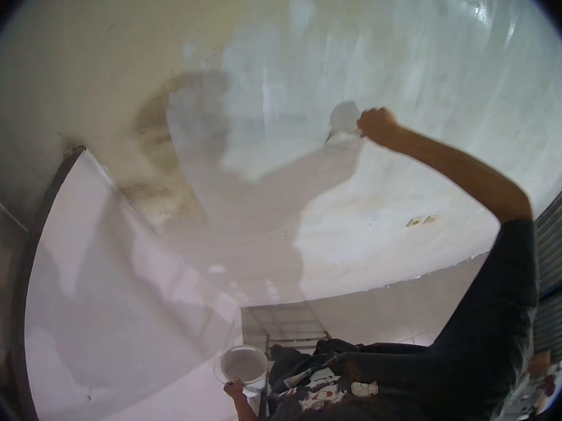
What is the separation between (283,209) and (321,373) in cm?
54.9

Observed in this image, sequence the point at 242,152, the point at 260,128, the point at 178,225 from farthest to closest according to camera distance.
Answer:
the point at 178,225, the point at 242,152, the point at 260,128

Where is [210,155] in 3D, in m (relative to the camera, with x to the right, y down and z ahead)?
(-0.188, -0.148, 0.548)

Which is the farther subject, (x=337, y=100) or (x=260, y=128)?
(x=260, y=128)

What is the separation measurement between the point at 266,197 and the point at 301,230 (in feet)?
0.905

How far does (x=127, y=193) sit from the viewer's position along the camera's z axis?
0.598 meters

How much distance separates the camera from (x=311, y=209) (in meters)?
0.798

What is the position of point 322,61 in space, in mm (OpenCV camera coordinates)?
(86, -308, 364)

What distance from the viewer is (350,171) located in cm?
63.3

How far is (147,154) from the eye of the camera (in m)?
0.498

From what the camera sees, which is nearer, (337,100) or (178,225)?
(337,100)

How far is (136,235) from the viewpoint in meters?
0.618

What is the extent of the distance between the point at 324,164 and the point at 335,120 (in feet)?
0.485

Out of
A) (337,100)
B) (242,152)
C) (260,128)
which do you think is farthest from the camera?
(242,152)

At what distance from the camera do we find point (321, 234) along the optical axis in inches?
38.50

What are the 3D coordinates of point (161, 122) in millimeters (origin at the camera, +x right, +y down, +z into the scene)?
(-285, -213, 431)

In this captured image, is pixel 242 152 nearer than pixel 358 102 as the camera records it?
No

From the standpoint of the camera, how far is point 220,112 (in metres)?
0.445

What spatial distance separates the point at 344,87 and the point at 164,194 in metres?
0.608

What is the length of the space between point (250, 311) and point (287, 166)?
1.889 meters

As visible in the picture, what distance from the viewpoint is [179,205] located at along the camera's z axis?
2.236ft

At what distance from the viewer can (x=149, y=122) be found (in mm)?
422

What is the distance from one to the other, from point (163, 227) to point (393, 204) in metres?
0.940
